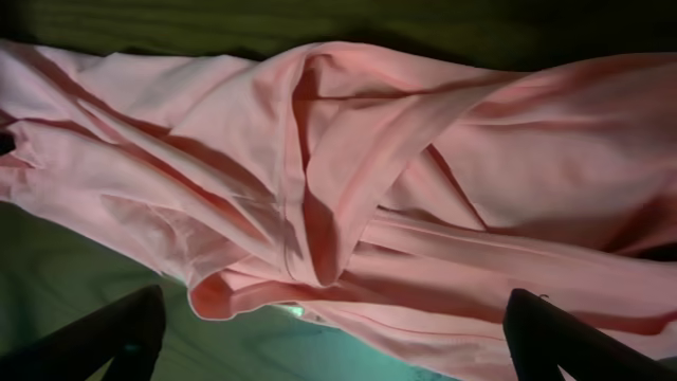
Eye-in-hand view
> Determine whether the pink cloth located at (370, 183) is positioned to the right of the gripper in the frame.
Yep
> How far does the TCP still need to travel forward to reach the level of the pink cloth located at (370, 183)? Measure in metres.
0.116 m ahead.
